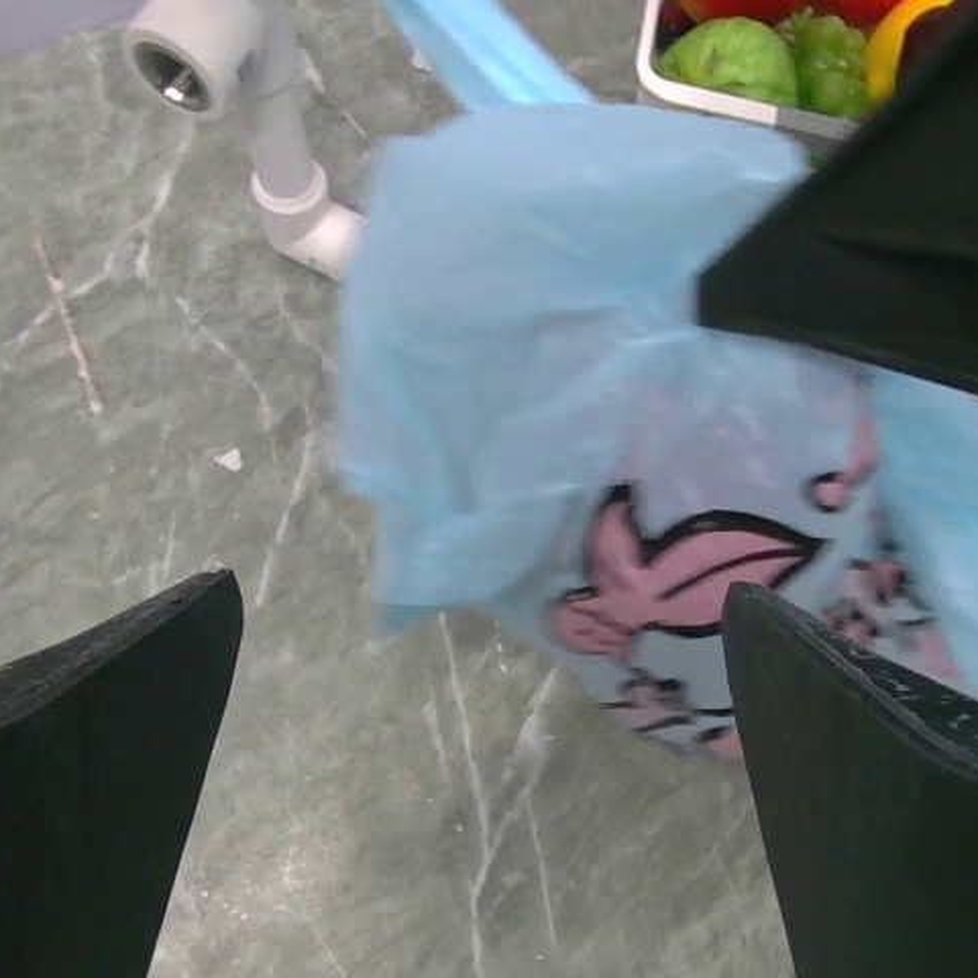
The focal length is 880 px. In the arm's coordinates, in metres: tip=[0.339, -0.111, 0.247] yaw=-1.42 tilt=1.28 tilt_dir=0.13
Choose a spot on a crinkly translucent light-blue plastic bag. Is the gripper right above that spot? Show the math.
Crinkly translucent light-blue plastic bag: at (610, 459)
Spot straight below the gripper: (461, 750)
Gap right in the picture ≈ 0.033 m
Gap up in the picture ≈ 0.050 m
Picture right, in the arm's axes = (cos(yaw), sin(yaw)) = (cos(-1.42), sin(-1.42)) = (0.150, -0.989)
Picture up, in the arm's axes = (-sin(yaw), cos(yaw)) = (0.989, 0.150)
Move = gap right · picture right + gap up · picture up = 0.033 · (0.150, -0.989) + 0.050 · (0.989, 0.150) = (0.054, -0.025) m
New position = tip + move = (0.339, -0.111) + (0.054, -0.025) = (0.393, -0.136) m
Length of the move = √(0.054² + (-0.025)²) = 0.060 m
Lined up (within 0.02 m)? 0.060 ≥ 0.02, so no
